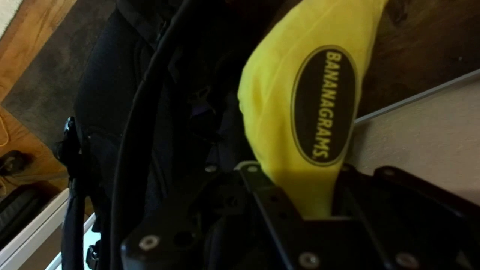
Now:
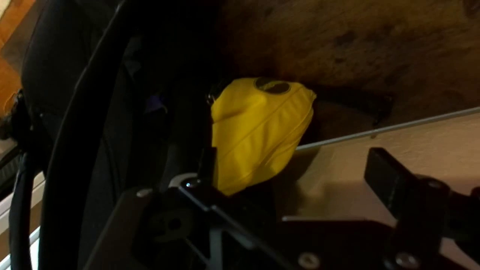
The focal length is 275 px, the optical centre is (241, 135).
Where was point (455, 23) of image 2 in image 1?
[388, 32]
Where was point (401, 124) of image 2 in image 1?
[366, 116]
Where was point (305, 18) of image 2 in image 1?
hidden
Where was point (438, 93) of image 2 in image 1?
[388, 86]
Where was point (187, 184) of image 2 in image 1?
on the gripper
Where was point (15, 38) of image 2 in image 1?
[17, 89]
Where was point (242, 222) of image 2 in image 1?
on the gripper
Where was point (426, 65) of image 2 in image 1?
[374, 65]
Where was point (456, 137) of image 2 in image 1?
[409, 119]
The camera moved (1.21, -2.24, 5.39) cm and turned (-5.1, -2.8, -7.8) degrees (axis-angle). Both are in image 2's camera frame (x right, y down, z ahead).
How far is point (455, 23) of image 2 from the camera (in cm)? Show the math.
Match in image 1: (388, 32)
Lens distortion: small
With the camera's turn undone = (388, 32) rotated by (5.1, 2.8, 7.8) degrees = (427, 23)
Parallax in x = 427 - 455 = -28 px
Pixels from centre = 427 - 241 = 186 px
Depth = (focal length × move right - pixels from centre × move ahead) / parallax = (275 × 1.21 - 186 × 5.39) / (-28) = (332.75 - 1002.54) / (-28) = -669.79 / (-28) = 23.9 cm
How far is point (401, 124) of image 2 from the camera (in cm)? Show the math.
Match in image 1: (366, 116)
Lens distortion: small
With the camera's turn undone = (366, 116) rotated by (5.1, 2.8, 7.8) degrees = (387, 109)
Parallax in y = 109 - 124 = -15 px
Pixels from centre = 109 - 135 = -26 px
Depth = (focal length × move down - pixels from centre × move ahead) / parallax = (275 × (-2.24) - (-26) × 5.39) / (-15) = (-616 - (-140.14)) / (-15) = -475.86 / (-15) = 31.7 cm
